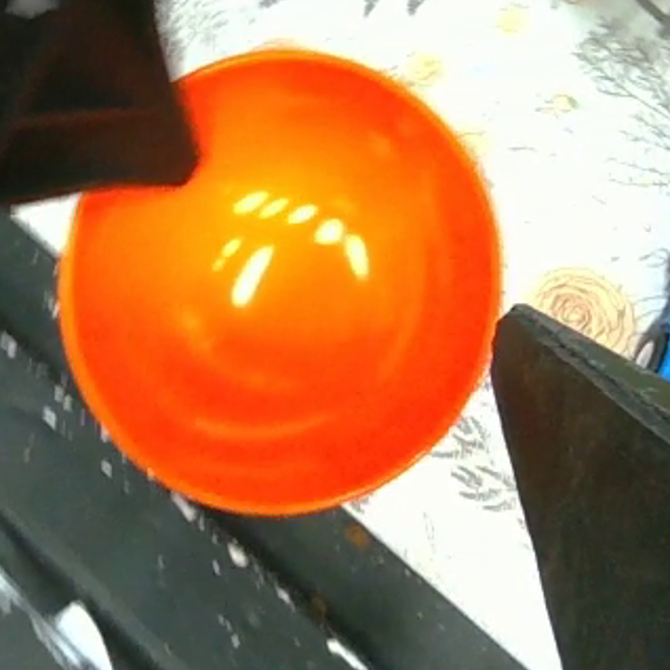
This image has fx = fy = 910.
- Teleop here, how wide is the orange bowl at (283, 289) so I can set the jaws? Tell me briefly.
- Just about 111 millimeters.
